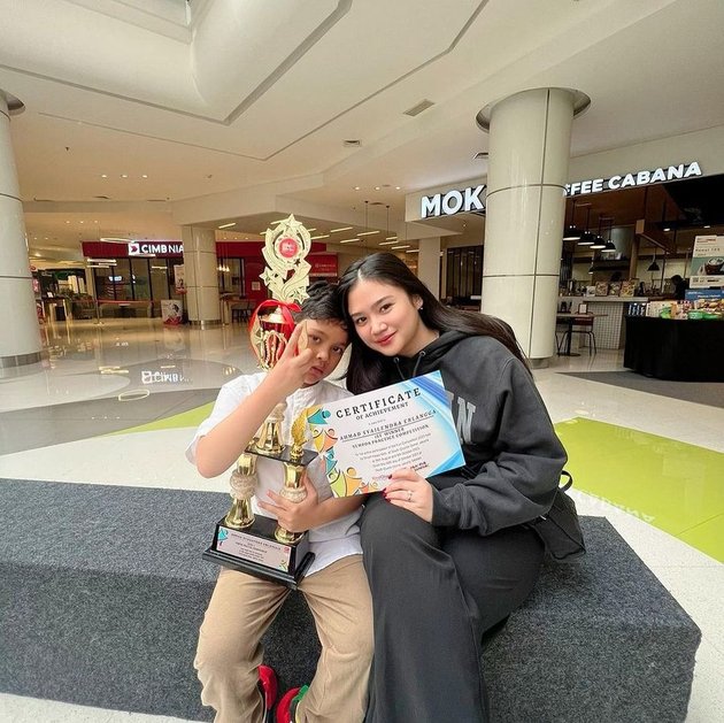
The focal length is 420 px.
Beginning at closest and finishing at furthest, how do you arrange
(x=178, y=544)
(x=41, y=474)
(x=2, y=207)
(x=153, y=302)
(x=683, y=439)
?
(x=178, y=544), (x=41, y=474), (x=683, y=439), (x=2, y=207), (x=153, y=302)

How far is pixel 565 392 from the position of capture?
4395 millimetres

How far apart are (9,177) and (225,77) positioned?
11.0ft

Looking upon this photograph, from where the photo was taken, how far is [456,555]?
2.87ft

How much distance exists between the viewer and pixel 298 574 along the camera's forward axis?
945mm

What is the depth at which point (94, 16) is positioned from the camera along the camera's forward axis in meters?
4.42

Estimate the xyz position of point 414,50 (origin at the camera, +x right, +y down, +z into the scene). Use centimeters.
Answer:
(54, -323, 436)

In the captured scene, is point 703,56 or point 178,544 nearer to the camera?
point 178,544

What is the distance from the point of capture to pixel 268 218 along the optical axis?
11.4 m

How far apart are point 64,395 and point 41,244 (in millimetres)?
21823

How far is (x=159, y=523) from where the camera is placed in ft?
4.39

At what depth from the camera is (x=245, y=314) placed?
16484 mm

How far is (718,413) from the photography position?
366cm

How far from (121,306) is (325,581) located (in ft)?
70.6

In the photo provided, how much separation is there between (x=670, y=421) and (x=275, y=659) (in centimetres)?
361

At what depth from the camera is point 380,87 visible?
17.0 feet

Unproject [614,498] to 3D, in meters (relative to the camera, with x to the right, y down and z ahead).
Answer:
(1.31, 0.71, 2.17)

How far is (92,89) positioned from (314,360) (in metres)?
6.28

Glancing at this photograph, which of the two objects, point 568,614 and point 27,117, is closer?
point 568,614

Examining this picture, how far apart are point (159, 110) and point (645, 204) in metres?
9.67

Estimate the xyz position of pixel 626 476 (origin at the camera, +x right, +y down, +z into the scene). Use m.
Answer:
(1.53, 0.66, 2.42)

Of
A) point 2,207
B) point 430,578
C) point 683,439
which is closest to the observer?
point 430,578
